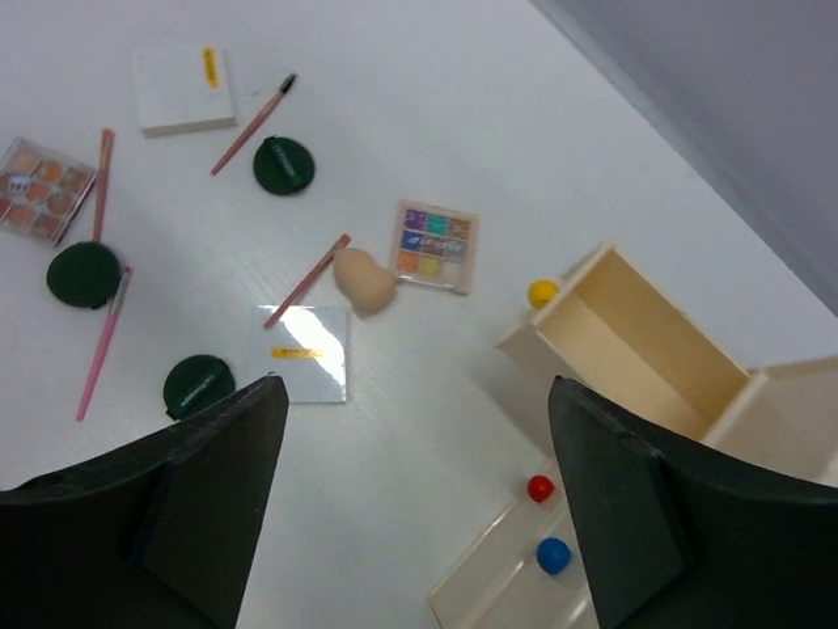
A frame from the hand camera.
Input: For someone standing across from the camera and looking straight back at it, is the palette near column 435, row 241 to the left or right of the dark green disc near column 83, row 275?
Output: left
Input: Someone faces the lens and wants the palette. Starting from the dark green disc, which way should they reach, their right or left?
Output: left
